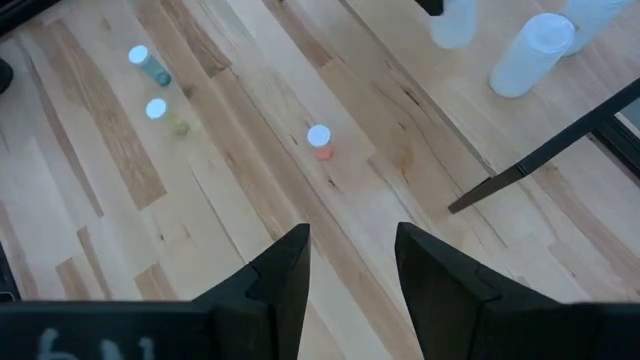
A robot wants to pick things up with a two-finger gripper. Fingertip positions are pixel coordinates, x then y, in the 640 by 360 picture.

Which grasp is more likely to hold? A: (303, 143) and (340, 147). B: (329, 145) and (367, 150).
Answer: A

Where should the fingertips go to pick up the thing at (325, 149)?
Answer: [[303, 150], [340, 139]]

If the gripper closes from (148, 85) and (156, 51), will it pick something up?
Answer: Yes

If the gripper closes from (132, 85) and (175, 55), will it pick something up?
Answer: Yes

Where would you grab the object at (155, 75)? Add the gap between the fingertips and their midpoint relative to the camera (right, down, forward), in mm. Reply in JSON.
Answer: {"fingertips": [[140, 79], [164, 56]], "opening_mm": 47, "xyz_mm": [-238, -159, 451]}

